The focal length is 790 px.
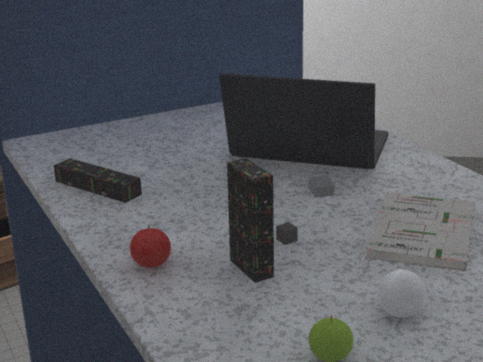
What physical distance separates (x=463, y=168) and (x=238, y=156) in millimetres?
485

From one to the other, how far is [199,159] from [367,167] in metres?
0.369

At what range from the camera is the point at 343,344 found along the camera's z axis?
3.420 ft

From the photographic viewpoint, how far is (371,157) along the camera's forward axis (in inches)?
65.55

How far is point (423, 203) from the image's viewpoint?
1.483 meters

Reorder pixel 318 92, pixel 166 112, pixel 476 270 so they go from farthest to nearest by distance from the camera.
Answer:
pixel 166 112 → pixel 318 92 → pixel 476 270

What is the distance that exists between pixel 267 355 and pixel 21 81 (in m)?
1.076

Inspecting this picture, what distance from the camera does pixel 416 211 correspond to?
145.2 centimetres

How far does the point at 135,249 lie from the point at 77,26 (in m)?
0.801

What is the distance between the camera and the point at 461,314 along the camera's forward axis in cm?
117.0

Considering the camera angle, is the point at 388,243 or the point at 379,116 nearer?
the point at 388,243

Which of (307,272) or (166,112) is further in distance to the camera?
(166,112)

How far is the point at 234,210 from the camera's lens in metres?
1.275

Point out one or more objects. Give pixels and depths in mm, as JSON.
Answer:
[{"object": "block", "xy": [321, 186], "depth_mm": 1552}, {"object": "book", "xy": [423, 231], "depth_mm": 1379}]

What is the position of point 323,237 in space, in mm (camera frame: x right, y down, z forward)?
(145, 100, 1405)

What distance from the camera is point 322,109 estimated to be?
162.7 centimetres

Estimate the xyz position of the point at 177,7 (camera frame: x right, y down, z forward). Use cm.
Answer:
(-16.1, -43.6, 199.1)

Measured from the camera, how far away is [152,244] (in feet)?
4.210
